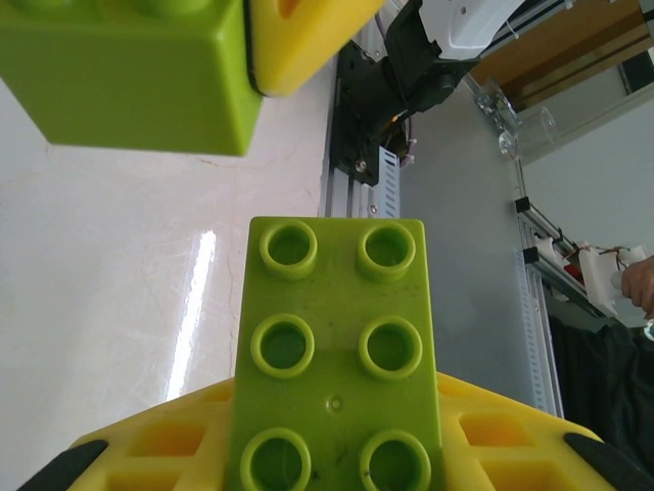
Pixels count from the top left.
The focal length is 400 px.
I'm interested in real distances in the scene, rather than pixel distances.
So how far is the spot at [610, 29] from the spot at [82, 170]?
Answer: About 1.180 m.
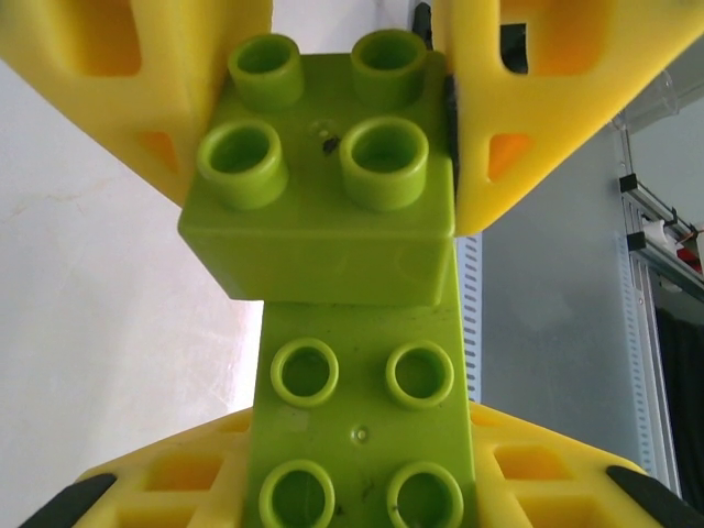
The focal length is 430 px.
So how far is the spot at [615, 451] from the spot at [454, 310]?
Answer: About 0.635 m.
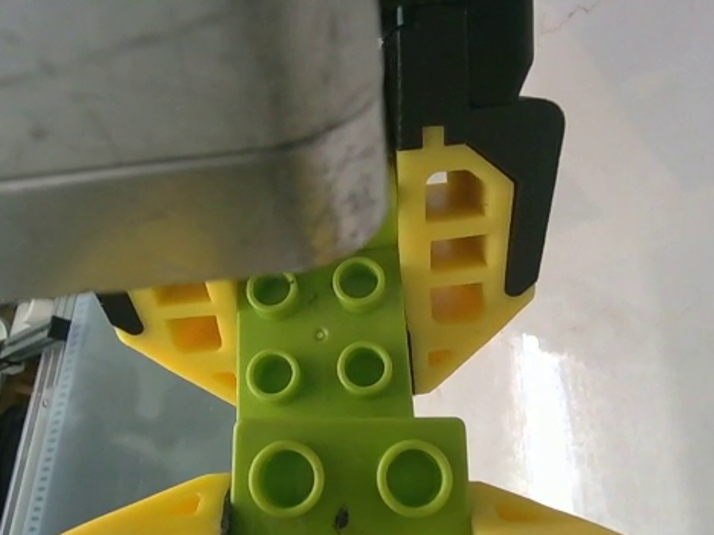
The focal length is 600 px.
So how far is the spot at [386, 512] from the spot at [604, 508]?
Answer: About 0.238 m.
